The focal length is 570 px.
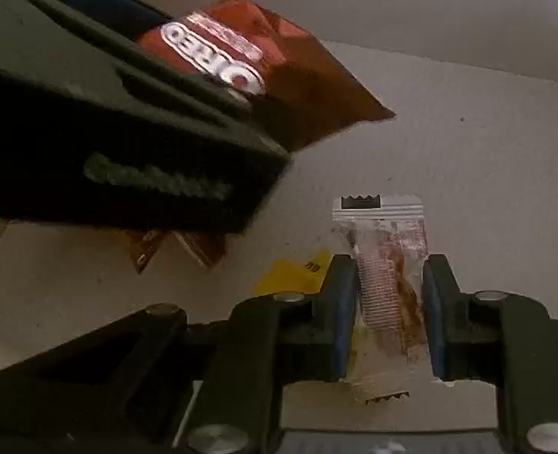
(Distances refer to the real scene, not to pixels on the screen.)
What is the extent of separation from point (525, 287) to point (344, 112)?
10.2cm

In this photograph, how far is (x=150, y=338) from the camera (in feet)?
0.279

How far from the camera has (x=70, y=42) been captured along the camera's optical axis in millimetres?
81

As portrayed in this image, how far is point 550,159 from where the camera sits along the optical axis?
23.5cm

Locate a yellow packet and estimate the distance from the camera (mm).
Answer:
(290,274), 232 mm

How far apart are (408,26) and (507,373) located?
22.2 centimetres

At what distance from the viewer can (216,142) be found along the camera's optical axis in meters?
0.091

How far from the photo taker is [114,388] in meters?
0.071

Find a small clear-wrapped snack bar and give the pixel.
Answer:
[387,274]

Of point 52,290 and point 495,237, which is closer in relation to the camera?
point 495,237

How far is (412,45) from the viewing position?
267 millimetres

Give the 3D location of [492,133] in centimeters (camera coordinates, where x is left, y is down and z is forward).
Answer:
(-9.6, -4.1, 24.6)

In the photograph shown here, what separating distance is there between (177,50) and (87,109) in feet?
0.330

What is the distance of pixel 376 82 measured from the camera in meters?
0.270

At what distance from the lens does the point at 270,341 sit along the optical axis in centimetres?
8.4

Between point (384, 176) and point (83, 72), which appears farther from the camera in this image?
point (384, 176)

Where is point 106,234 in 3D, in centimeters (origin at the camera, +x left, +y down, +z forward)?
(7.9, 0.5, 25.6)

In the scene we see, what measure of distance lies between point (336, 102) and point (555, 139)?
12.1cm

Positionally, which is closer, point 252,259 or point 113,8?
point 113,8
